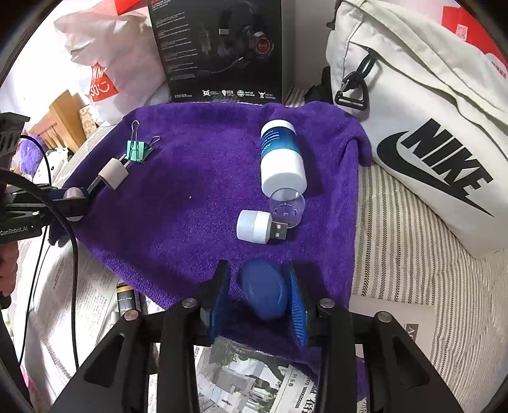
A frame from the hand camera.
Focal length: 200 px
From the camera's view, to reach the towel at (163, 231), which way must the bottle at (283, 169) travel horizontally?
left

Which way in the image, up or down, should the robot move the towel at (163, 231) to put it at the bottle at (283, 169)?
up

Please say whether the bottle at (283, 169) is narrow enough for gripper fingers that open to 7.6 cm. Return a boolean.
true

